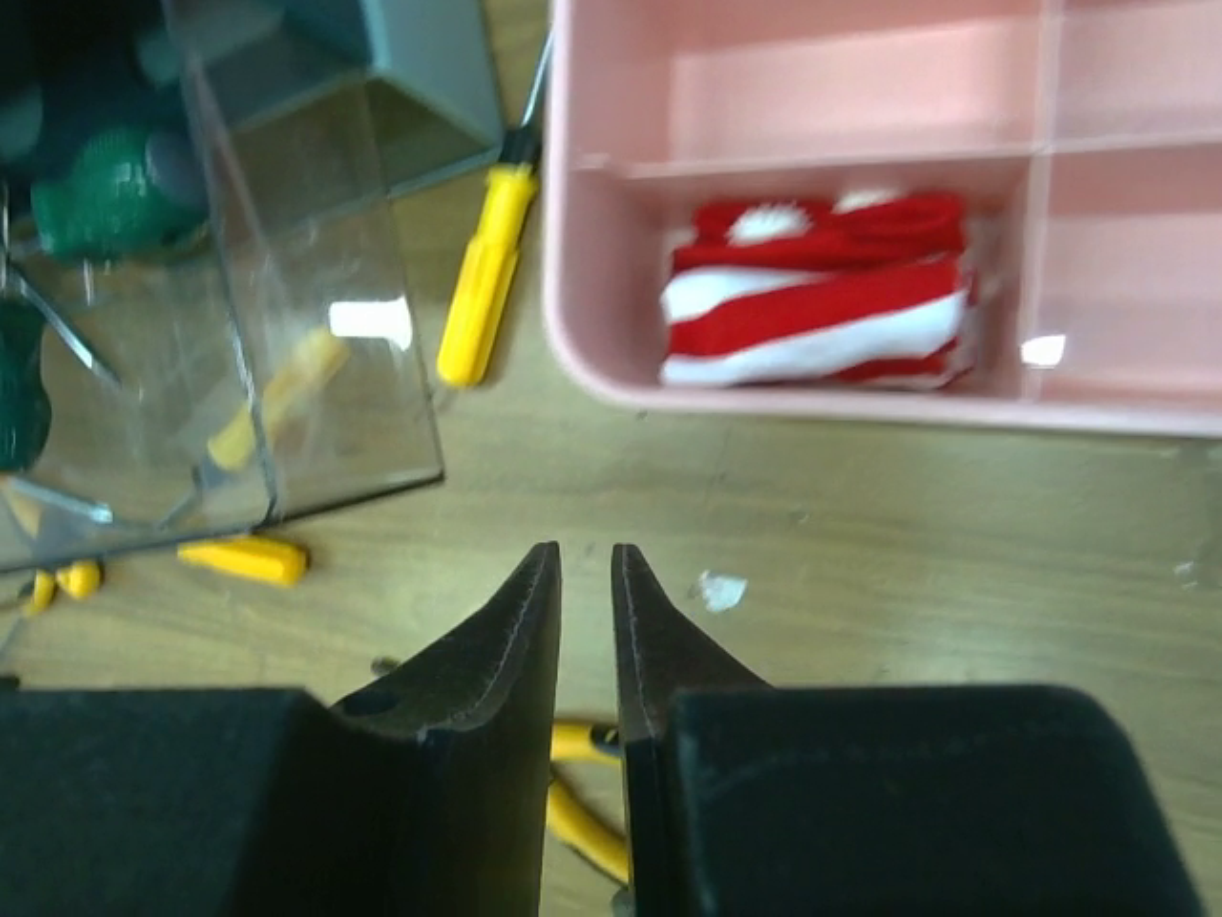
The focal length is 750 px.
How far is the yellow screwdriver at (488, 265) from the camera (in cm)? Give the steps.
Physical size ≈ 13.2 cm
Endpoints: (456, 386), (549, 45)
Size in pixels = √((549 − 456)² + (386 − 45)²) = 353 px
Distance from the camera = focal length × physical size ÷ size in pixels = 750 × 13.2 ÷ 353 = 28.0 cm
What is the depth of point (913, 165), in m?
0.190
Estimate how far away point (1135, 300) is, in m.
0.222
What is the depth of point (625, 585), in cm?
11.7
